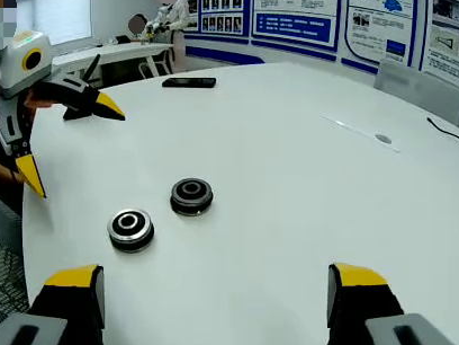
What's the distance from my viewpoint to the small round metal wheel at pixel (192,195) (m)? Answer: 0.237 m.
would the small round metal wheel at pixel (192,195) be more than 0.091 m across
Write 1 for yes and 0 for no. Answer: 0
